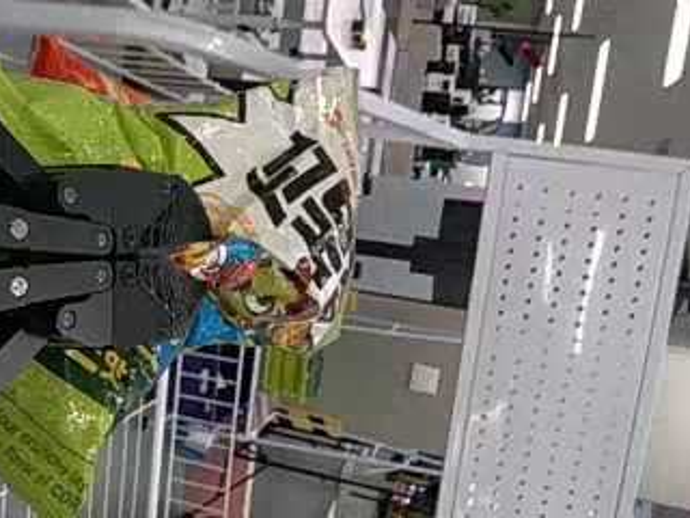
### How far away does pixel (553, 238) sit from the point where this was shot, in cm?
Pixel (553, 238) sits about 45.7 centimetres away.

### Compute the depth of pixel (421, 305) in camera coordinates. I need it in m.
Roughly 2.208 metres.

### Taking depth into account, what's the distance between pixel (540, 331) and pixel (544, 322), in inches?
Around 0.4 inches.

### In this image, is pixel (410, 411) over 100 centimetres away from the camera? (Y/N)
Y.

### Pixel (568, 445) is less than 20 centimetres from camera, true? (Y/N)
N.

